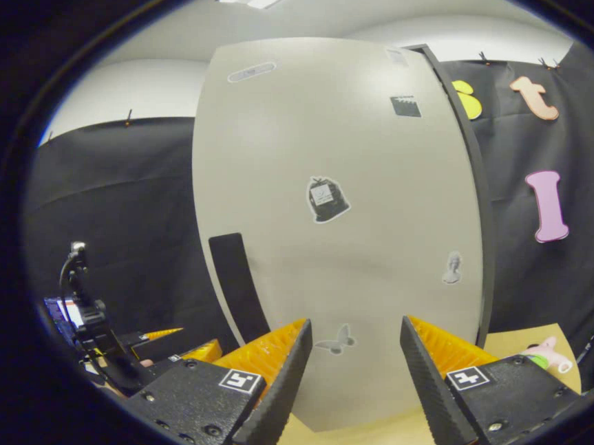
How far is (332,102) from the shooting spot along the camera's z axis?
0.312 meters

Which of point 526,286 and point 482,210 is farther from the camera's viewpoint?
point 526,286

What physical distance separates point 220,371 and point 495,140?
1219 millimetres

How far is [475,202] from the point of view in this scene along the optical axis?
0.880ft

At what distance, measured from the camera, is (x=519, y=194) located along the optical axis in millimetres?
575

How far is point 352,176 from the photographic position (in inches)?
11.94

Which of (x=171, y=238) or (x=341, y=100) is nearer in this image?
(x=341, y=100)

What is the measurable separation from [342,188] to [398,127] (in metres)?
0.148

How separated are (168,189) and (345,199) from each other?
1.074 m

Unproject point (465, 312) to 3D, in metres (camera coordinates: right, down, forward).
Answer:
(0.280, 0.177, 0.269)

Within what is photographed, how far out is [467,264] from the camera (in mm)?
271

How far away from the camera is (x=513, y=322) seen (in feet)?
1.671

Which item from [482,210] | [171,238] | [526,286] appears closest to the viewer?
[482,210]

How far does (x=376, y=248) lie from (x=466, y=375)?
10.18 inches

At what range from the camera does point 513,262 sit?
1.867 feet

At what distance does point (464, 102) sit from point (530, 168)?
1.724 ft

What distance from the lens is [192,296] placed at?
1065mm

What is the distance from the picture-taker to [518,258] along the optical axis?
1.815 ft

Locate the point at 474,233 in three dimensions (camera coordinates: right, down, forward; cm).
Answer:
(27.7, 1.6, 26.9)

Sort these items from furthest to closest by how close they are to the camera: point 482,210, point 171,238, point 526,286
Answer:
point 171,238, point 526,286, point 482,210

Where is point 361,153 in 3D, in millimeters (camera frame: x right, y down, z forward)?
(90, -118, 303)

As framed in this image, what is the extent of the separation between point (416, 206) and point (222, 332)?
116.7 centimetres

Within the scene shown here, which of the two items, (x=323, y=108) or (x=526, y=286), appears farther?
(x=526, y=286)
